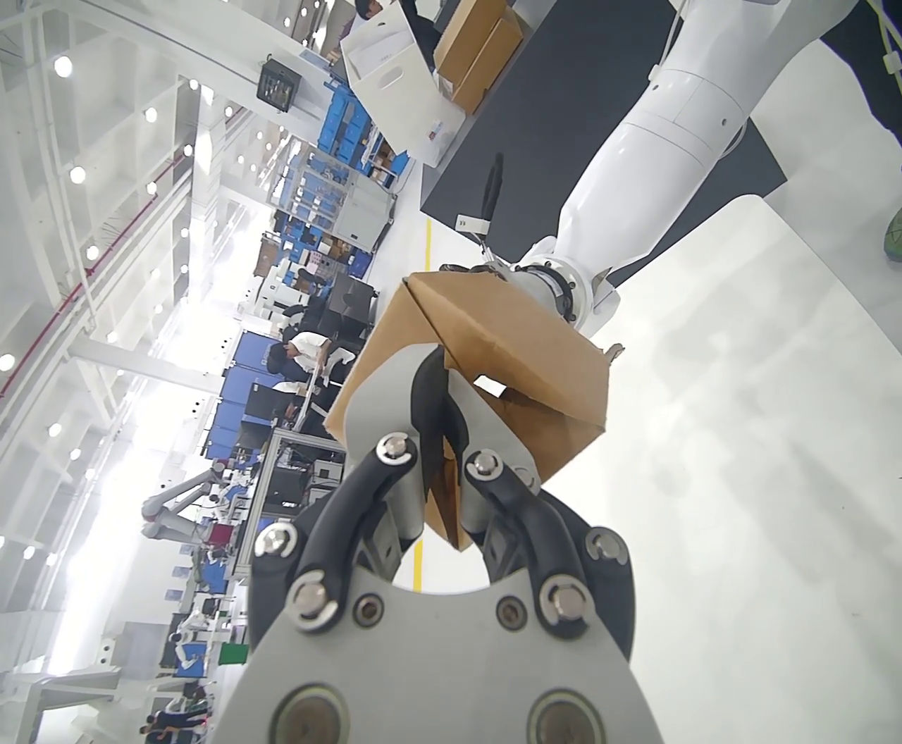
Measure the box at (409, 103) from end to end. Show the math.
Real size ~ 42.4 cm
Endpoints: (363, 24), (440, 157)
Apparent size = sqrt((440 - 363)**2 + (157 - 24)**2) = 154 px
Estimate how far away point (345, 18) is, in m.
5.401
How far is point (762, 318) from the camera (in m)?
0.390
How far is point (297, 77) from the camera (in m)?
5.544
